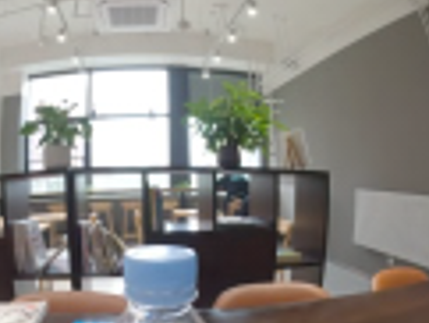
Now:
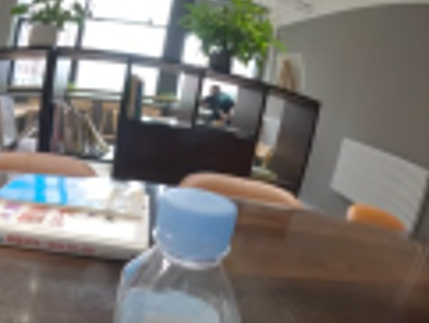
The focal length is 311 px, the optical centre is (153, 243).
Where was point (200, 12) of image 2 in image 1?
[199, 108]
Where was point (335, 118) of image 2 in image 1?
[344, 172]
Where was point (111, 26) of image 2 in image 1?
[116, 123]
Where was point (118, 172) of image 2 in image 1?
hidden
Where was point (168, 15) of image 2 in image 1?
[167, 103]
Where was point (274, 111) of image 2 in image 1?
[286, 179]
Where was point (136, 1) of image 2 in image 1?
[134, 94]
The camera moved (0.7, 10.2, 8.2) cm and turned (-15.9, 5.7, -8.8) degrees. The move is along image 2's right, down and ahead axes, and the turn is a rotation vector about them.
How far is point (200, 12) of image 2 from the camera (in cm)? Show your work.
Match in image 1: (199, 108)
Lens distortion: too large to triangulate
Depth by eye ≈ 135.5 cm
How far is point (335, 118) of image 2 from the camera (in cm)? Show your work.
Match in image 1: (344, 172)
Lens distortion: too large to triangulate
Depth by eye ≈ 326.3 cm
